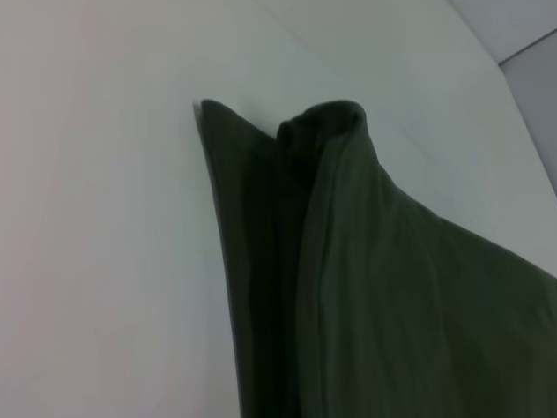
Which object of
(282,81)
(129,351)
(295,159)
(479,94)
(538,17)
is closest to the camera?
(129,351)

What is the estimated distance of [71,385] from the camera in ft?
0.50

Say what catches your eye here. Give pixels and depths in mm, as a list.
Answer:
- shirt (385, 296): 307 mm

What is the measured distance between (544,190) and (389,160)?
0.60 metres

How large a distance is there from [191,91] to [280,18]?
157 mm

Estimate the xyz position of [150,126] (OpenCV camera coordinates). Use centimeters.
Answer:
(-5.4, -3.5, 22.8)

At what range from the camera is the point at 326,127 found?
27.2 centimetres

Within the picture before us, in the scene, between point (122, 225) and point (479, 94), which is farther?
point (479, 94)

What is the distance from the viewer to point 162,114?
0.782 feet

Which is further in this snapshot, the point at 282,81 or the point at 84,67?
the point at 282,81

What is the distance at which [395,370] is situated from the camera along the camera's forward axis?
0.28m

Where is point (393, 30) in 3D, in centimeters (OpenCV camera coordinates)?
(13.3, -20.8, 63.0)

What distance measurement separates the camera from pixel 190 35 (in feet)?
0.94

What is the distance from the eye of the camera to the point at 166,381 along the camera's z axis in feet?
0.58

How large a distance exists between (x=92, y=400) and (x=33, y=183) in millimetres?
70

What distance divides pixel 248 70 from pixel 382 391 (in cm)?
19.3

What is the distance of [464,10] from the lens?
1.03 meters

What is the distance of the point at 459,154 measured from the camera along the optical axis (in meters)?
0.60
